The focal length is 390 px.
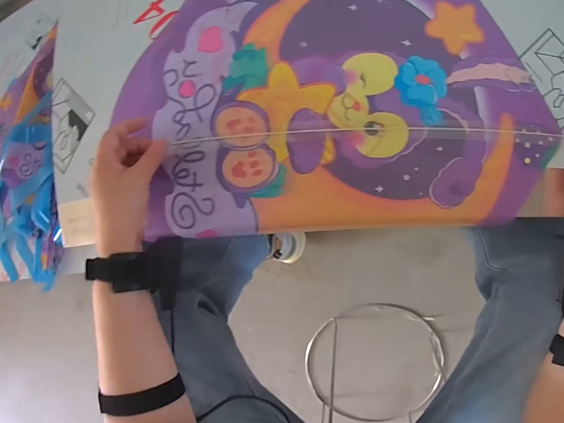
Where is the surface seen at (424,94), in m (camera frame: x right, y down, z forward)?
(0.139, -0.125, 0.367)

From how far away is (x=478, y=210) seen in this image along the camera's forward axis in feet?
1.221

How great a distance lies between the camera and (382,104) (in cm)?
37.6

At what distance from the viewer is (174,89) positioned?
1.363 ft

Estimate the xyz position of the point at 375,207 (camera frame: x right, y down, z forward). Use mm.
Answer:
(95, -5, 392)

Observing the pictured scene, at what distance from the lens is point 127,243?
345mm

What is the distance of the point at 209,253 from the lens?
54.4 centimetres

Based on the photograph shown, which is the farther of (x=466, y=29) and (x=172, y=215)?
(x=172, y=215)

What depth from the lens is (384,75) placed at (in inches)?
14.69

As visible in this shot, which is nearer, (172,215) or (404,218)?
(404,218)

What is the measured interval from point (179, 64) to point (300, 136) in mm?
167

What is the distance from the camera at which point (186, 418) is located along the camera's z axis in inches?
13.54

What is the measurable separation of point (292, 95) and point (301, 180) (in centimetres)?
9.0

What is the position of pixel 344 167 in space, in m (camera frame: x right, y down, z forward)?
(0.063, -0.045, 0.395)

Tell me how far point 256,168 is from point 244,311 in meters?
0.614

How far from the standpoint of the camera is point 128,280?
35.0 cm

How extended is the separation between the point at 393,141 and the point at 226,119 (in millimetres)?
178

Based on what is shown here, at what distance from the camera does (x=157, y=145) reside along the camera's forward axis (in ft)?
1.282

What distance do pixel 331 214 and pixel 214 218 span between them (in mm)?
127

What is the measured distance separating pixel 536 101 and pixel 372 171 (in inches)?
7.83
